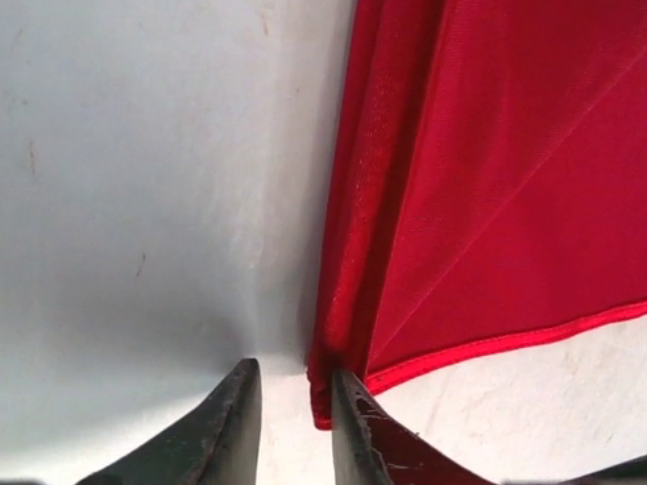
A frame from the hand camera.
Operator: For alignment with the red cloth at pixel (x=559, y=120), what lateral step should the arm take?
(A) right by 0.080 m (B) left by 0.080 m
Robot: A
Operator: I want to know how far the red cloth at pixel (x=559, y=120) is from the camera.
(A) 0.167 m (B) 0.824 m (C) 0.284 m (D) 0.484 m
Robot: A
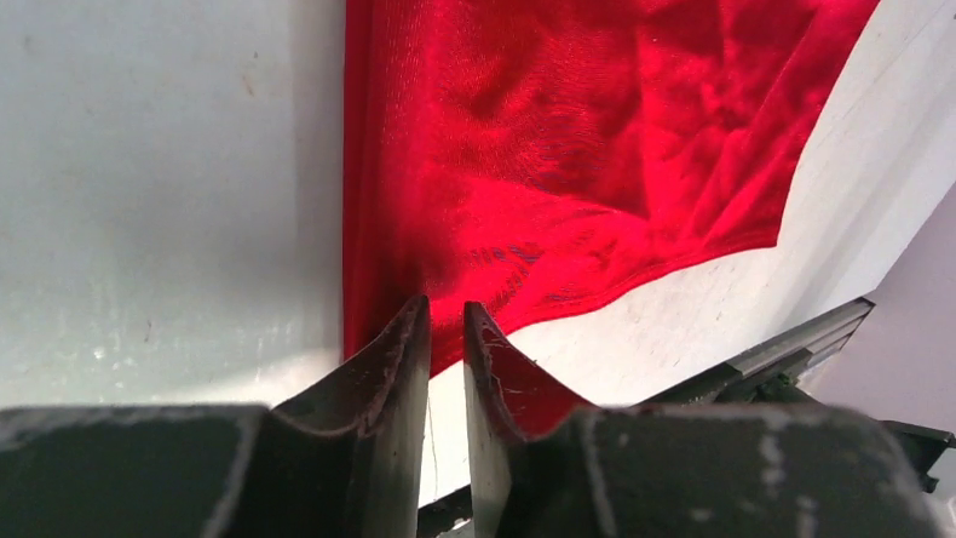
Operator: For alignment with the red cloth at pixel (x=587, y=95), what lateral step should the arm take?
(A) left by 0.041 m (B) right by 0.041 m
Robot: B
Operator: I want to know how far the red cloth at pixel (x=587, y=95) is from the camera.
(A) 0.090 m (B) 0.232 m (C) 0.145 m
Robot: C
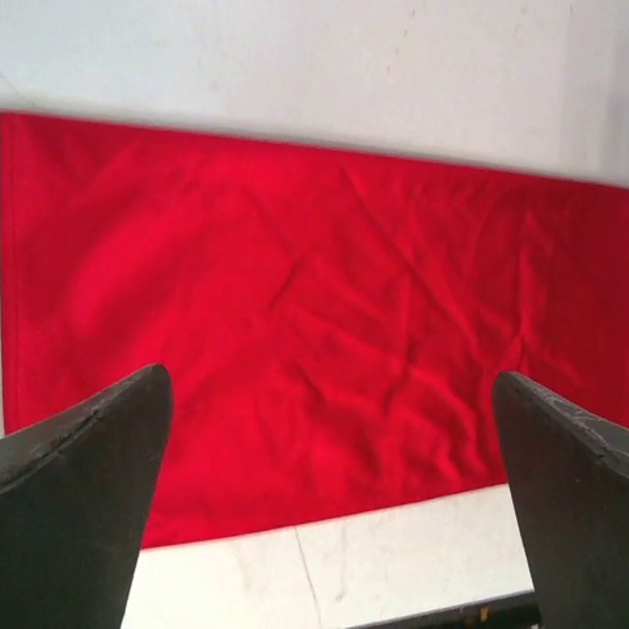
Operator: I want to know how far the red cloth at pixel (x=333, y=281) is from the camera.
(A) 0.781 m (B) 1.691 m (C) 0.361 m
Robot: C
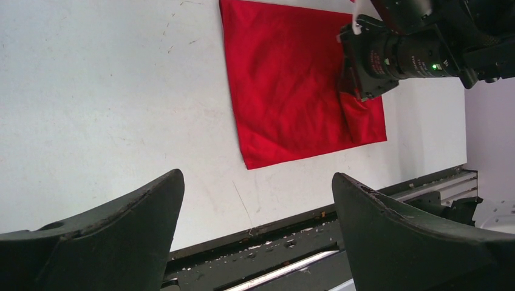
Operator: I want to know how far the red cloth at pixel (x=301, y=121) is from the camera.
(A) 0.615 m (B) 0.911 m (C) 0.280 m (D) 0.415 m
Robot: D
